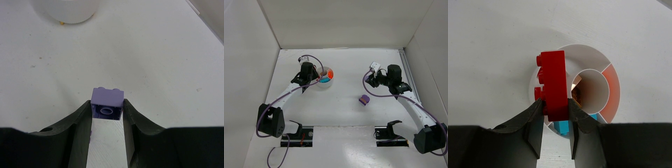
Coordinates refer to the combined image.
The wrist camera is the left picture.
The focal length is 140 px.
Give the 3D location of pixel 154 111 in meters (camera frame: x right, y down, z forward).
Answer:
(0.107, 0.068, 0.349)

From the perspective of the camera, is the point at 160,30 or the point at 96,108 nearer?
the point at 96,108

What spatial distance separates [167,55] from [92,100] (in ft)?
1.076

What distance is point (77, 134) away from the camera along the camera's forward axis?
0.081 meters

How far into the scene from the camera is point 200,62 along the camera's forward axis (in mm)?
408

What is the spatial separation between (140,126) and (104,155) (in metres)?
0.269

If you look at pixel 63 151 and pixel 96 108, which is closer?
pixel 63 151

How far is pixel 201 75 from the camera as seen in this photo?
0.397 meters

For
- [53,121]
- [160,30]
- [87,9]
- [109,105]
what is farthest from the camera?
[160,30]

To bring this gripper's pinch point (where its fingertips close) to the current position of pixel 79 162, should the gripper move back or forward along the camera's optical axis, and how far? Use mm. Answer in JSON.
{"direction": "back", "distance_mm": 63}

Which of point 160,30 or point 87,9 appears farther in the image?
point 160,30

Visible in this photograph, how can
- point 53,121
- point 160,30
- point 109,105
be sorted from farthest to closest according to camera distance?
point 160,30 > point 53,121 > point 109,105

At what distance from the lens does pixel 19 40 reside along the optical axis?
0.342m

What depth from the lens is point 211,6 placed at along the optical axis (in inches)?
17.39

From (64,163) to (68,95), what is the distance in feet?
0.895

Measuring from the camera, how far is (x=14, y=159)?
36 mm

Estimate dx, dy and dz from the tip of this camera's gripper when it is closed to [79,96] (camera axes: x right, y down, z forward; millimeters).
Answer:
(-74, 9, 182)

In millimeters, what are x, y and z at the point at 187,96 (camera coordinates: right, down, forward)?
(204, 31, 374)

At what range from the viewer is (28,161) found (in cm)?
4.1

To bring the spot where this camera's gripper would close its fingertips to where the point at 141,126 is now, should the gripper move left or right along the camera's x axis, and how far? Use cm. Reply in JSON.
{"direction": "right", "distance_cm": 2.1}

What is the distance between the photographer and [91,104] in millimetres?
134

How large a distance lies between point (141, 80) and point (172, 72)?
3.80 inches

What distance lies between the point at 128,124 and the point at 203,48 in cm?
44.7

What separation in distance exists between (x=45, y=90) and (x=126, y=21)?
292mm

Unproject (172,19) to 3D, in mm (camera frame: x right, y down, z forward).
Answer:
(186, -205, 431)

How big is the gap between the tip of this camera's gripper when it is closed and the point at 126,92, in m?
0.206

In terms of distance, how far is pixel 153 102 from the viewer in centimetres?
35.5
